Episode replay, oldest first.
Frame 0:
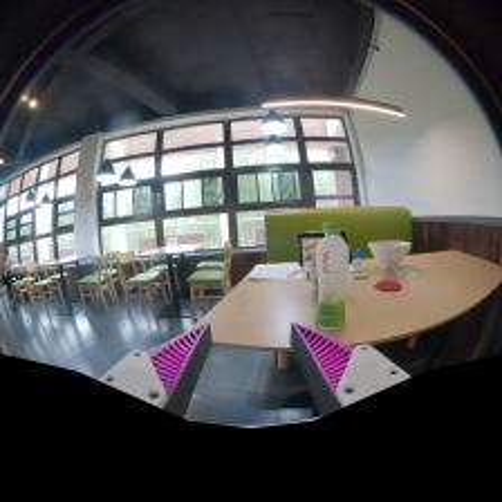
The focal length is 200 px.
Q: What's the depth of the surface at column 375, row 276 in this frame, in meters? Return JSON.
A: {"answer_m": 0.57}
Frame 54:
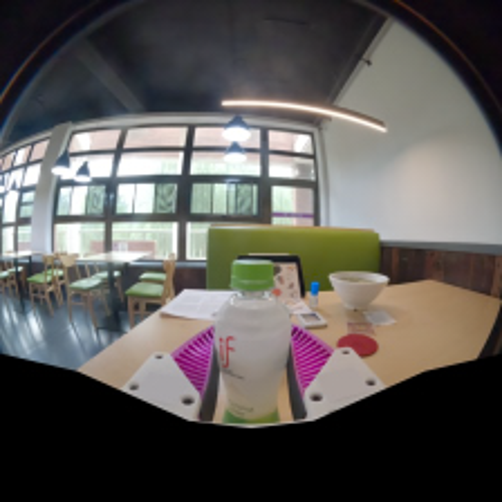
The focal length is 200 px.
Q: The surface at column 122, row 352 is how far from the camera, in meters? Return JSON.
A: {"answer_m": 0.26}
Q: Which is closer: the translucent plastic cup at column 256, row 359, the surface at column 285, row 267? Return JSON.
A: {"answer": "translucent plastic cup at column 256, row 359"}
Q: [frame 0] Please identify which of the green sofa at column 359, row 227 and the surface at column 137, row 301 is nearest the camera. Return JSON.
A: {"answer": "green sofa at column 359, row 227"}
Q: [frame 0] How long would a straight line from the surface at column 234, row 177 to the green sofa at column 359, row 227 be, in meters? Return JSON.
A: {"answer_m": 2.47}
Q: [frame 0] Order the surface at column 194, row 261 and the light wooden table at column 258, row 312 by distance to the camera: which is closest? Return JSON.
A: {"answer": "light wooden table at column 258, row 312"}
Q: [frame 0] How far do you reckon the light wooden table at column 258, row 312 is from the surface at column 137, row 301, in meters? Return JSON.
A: {"answer_m": 3.10}
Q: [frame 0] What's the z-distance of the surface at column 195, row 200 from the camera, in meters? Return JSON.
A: {"answer_m": 3.30}
